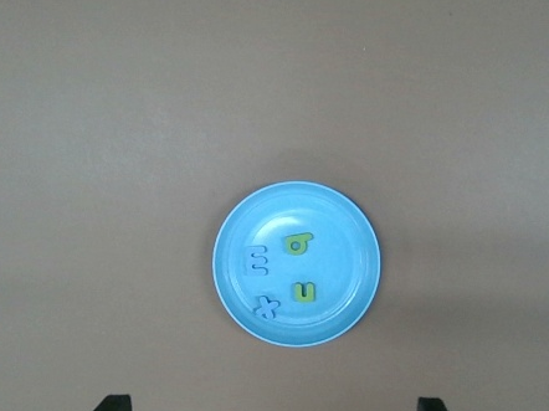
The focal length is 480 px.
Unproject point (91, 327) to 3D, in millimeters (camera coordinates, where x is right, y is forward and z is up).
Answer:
(-231, 613, -155)

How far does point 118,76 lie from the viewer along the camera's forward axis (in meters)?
0.601

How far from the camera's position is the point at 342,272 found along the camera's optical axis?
589mm

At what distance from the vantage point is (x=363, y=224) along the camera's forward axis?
0.568 m

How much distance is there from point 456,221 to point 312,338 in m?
0.229

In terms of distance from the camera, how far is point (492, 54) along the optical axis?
574 millimetres

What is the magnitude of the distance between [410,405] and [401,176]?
293 mm

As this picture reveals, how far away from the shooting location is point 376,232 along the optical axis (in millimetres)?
590

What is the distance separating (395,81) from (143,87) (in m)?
0.303

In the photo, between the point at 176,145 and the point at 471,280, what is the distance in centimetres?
40.1

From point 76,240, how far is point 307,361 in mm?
327

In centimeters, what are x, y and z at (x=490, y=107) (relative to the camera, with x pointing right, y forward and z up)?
(26.1, 57.7, 11.9)

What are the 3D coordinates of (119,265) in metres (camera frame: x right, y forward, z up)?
(-0.192, 0.608, -0.075)

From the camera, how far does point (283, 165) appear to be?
594 millimetres

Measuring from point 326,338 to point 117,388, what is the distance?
278 millimetres

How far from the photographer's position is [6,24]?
60.7 cm

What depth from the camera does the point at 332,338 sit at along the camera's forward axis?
0.566 metres

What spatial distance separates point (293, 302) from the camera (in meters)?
0.593
